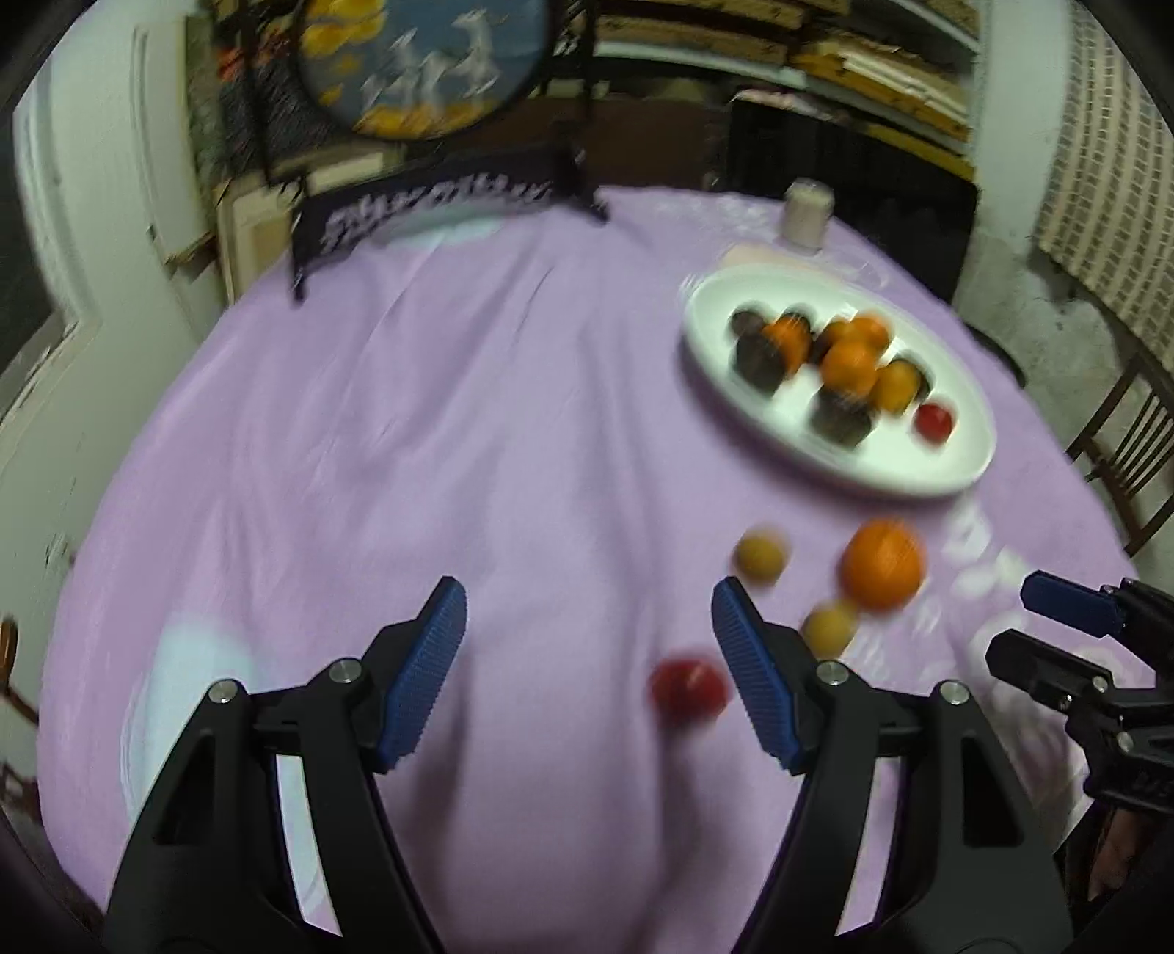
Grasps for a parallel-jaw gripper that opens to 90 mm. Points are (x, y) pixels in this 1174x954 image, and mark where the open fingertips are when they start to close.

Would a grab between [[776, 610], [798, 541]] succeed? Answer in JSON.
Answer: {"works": false, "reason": "slips"}

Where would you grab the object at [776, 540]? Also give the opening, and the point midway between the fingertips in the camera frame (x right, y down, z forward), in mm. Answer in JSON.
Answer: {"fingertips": [[733, 591], [781, 533]], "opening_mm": 44, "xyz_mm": [80, 44, 198]}

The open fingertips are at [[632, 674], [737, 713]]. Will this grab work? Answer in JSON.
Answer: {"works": true}

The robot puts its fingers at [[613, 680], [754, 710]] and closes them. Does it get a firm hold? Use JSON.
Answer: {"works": true}

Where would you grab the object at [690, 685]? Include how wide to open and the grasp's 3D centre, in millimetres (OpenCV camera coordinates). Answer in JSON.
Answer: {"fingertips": [[671, 740], [700, 645]], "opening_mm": 41, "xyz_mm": [39, 87, 156]}

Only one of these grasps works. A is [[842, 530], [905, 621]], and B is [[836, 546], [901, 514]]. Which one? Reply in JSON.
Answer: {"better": "A", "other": "slips"}

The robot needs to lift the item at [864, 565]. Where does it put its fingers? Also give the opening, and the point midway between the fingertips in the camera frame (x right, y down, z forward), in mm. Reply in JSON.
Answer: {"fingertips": [[804, 542], [936, 596]], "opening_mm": 87, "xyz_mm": [145, 53, 189]}

